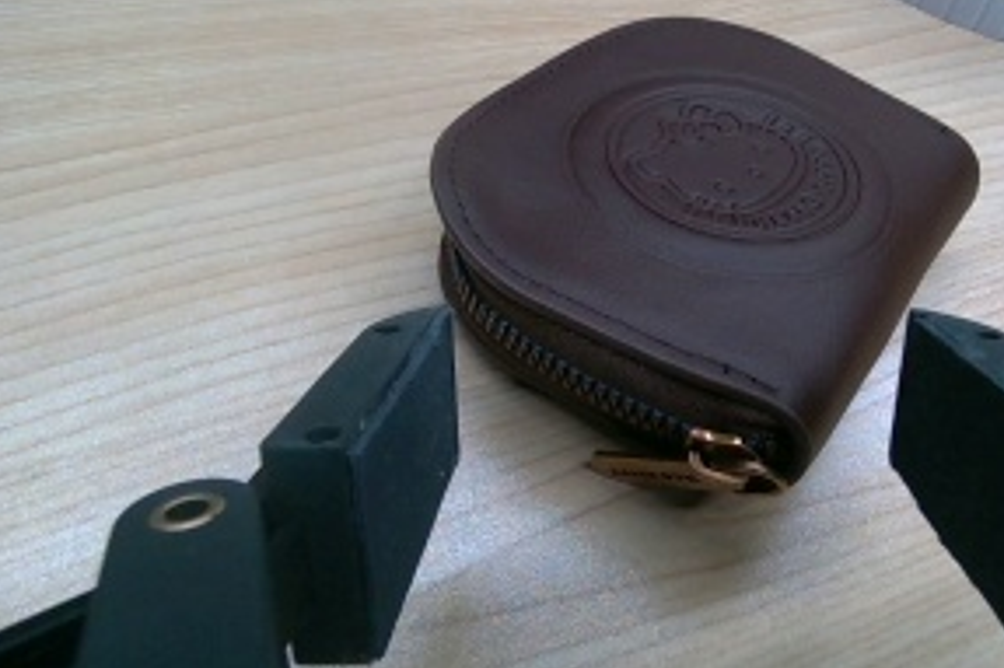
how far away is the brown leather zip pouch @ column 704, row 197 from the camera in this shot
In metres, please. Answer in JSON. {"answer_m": 0.135}
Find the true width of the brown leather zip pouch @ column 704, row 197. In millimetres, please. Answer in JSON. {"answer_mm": 83}
